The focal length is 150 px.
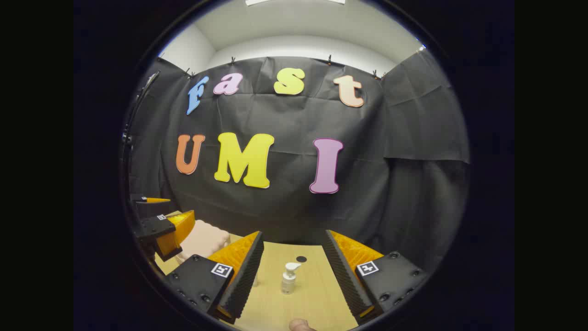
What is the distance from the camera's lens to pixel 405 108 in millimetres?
624

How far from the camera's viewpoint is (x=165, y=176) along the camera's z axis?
0.856m

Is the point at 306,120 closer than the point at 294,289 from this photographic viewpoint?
No

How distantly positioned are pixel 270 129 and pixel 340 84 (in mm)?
561

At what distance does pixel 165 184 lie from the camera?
0.864 m

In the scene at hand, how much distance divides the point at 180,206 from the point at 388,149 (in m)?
1.502

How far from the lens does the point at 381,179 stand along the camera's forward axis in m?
0.814

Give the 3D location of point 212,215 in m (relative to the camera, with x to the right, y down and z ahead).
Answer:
(-0.494, 0.256, 0.823)

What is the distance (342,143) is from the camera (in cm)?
76.4

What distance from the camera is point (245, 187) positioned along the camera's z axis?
802mm

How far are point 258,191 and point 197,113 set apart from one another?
718 mm

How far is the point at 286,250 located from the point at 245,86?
1131mm

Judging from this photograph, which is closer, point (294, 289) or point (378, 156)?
point (294, 289)

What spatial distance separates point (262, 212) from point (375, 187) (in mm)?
692

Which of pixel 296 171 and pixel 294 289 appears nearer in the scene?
pixel 294 289

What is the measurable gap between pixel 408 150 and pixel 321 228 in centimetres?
72.7

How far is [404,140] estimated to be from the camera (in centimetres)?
67.8

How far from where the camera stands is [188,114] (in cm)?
77.6

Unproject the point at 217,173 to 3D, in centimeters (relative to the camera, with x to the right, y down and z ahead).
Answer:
(-42.1, -4.2, 78.4)

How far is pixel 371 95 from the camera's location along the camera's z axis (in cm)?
74.2

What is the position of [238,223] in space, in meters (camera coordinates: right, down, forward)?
(-0.322, 0.300, 0.833)
